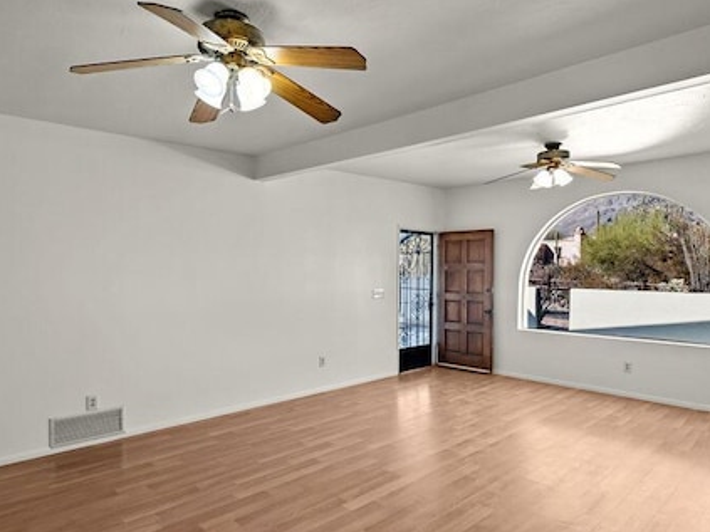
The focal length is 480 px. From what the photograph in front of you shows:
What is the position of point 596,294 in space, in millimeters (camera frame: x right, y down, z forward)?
(3384, 402, 6548)

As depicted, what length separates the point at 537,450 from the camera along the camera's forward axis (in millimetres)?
3785

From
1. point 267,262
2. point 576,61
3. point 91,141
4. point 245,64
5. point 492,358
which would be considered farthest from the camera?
point 492,358

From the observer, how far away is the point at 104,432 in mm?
4138

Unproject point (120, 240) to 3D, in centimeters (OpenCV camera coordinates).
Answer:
(-204, -22, 425)

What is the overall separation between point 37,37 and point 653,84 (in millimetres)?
3098

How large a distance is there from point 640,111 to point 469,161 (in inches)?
76.0

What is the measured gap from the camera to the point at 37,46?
2550 millimetres

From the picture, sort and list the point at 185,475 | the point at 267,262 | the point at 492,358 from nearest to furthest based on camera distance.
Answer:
the point at 185,475 < the point at 267,262 < the point at 492,358

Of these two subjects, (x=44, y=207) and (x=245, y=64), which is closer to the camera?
(x=245, y=64)

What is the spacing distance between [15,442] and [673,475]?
4.90m

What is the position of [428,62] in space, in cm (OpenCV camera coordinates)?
(42, -113, 267)

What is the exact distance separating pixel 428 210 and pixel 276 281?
110 inches

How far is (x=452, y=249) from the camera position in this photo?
710 cm

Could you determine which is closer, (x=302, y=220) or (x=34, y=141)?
(x=34, y=141)

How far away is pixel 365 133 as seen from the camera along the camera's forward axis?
12.8 feet

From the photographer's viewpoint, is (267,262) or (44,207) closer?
(44,207)

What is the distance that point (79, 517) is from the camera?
2.87 metres

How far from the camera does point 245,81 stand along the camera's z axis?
2176 mm

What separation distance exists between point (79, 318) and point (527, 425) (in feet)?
13.3

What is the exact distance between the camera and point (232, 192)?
16.2ft

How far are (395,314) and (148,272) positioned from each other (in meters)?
3.29

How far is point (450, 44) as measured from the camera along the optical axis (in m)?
2.45
